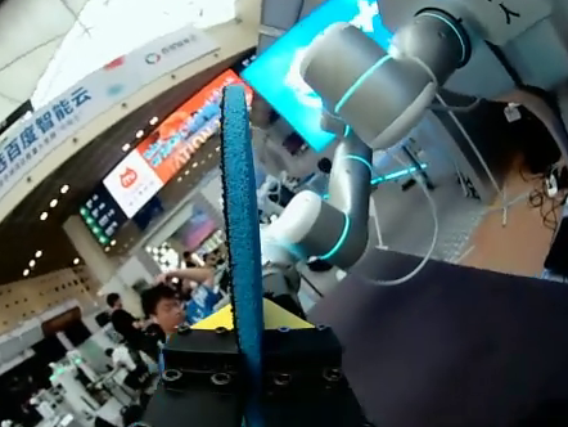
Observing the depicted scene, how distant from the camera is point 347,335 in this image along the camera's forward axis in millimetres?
709

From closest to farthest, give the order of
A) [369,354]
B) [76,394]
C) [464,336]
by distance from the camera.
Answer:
[464,336]
[369,354]
[76,394]

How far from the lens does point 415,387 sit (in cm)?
38.4

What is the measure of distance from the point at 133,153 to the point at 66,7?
4.651 meters

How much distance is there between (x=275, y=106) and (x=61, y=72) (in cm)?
710.0

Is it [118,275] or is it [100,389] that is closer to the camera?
[100,389]

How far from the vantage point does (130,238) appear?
281.59 inches

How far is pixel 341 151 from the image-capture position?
23.08 inches

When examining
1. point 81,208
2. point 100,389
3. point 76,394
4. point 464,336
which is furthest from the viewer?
point 81,208

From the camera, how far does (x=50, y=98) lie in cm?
483.1

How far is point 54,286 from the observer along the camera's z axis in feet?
18.445

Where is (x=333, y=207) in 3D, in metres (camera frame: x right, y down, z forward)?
(0.089, -0.010, 0.483)

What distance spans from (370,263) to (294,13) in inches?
123.81

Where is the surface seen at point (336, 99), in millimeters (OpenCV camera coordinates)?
(72, -150, 337)

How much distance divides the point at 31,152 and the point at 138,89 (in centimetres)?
327.1

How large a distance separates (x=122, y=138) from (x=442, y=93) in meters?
7.386

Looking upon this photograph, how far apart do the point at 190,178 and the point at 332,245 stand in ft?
23.831

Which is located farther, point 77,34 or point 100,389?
point 77,34

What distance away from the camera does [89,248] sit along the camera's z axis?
6.859 metres

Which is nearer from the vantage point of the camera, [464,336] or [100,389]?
[464,336]

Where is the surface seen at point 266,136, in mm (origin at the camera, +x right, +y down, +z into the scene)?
(-424, -1934, 6697)

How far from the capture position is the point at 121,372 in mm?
3727

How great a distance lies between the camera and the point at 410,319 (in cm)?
56.2
